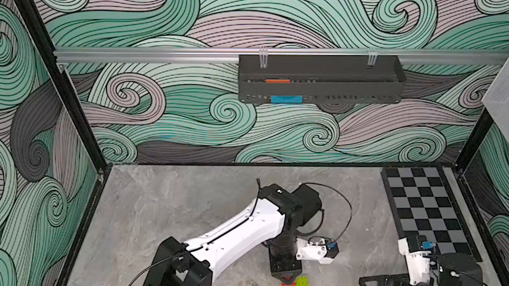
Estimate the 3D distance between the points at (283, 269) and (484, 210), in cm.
74.9
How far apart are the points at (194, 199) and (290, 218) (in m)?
0.547
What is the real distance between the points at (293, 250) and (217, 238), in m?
0.251
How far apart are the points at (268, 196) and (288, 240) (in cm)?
11.7
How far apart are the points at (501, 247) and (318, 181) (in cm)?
55.4
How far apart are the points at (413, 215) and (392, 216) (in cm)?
6.5
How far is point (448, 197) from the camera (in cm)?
109.7
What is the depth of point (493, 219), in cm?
111.9
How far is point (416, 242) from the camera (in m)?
0.714
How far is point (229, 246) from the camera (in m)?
0.574
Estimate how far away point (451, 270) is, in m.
0.614
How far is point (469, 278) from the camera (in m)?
0.593
